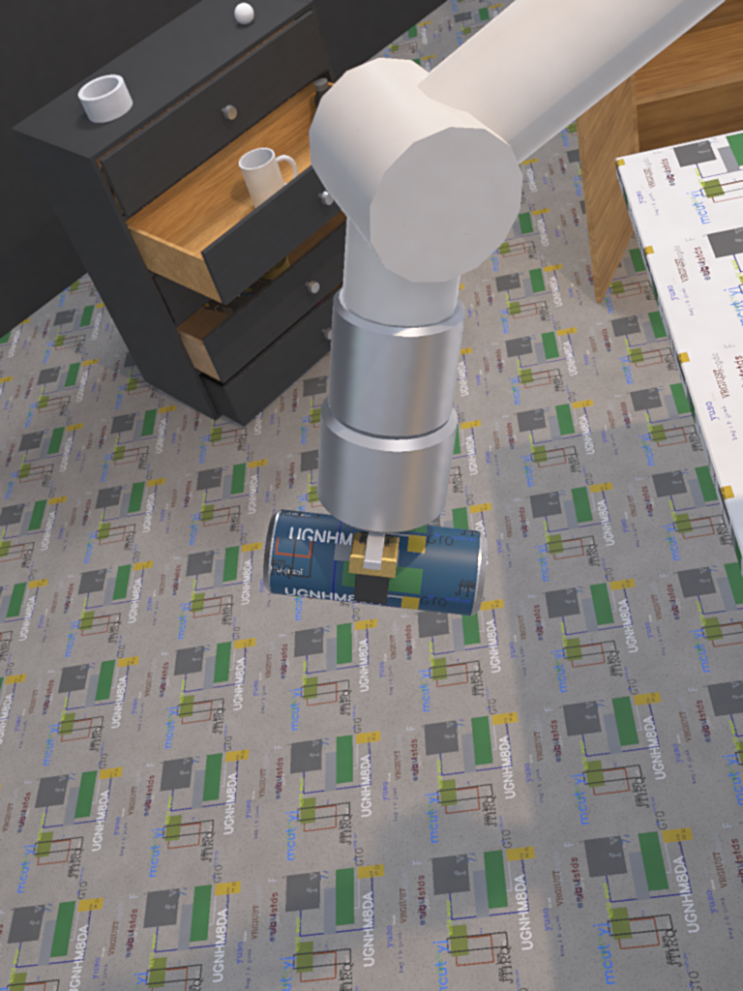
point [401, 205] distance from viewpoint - 49 centimeters
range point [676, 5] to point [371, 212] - 16 centimeters
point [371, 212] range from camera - 49 centimeters
